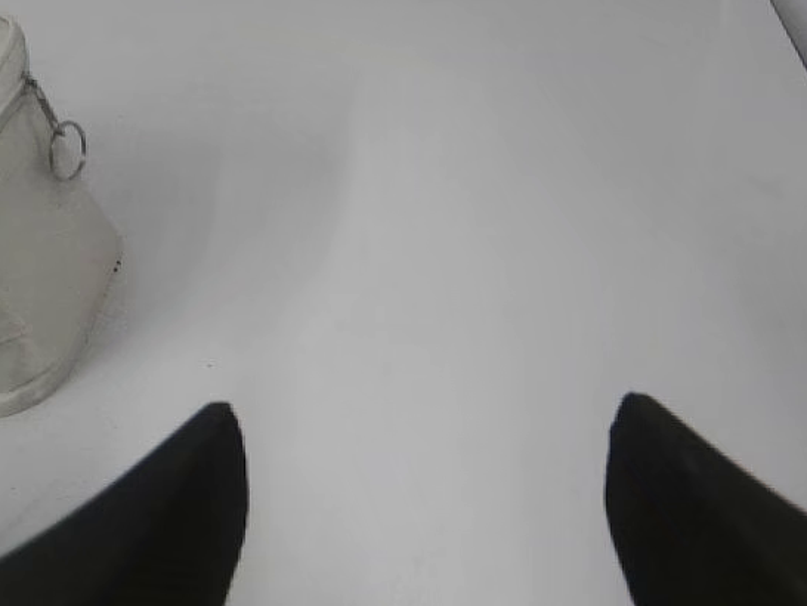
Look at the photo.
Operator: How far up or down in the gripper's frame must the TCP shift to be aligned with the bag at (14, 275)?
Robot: 0.048 m down
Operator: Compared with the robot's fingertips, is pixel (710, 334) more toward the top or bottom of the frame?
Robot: top
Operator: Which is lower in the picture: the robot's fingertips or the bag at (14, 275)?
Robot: the robot's fingertips
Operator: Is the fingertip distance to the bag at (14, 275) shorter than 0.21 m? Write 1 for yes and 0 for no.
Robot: 0
